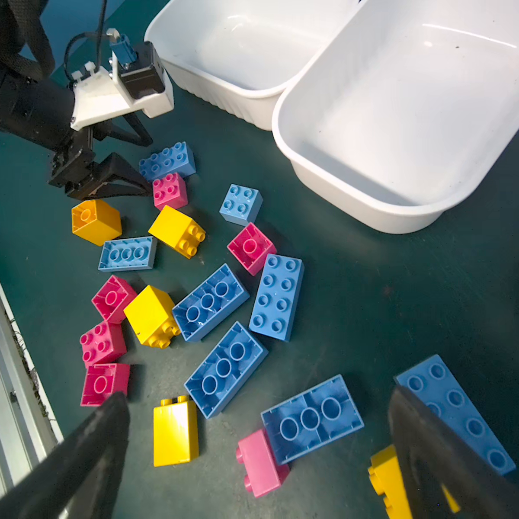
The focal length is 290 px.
### Image-space vertical direction needed to move the small blue brick seen at [237, 355] onto the pink lego seen at [251, 245]: up or down?
Up

### Right or left: which way would the yellow brick seen at [177, 229] need to move to be horizontally centred in the frame?
Right

### quick one: in the image, would the small blue brick seen at [237, 355] go down or up to get to the yellow brick seen at [177, 229]?
Up

### Is the yellow brick seen at [177, 229] more than 5cm wide? (Y/N)
N

